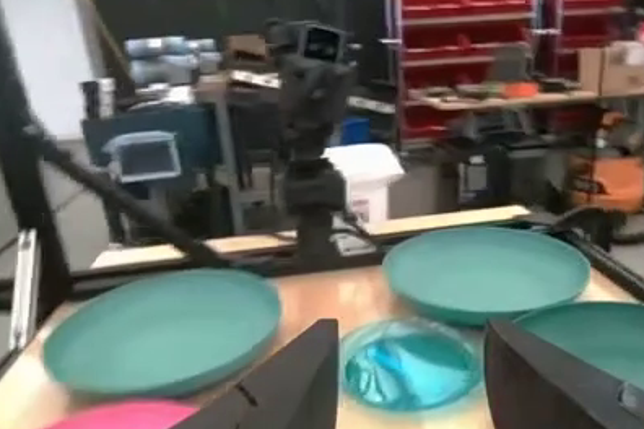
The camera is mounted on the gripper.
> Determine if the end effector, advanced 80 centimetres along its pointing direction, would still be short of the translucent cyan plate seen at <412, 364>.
No
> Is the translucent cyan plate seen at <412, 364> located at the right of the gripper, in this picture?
Yes
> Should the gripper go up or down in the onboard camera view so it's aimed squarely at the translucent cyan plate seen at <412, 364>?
Down
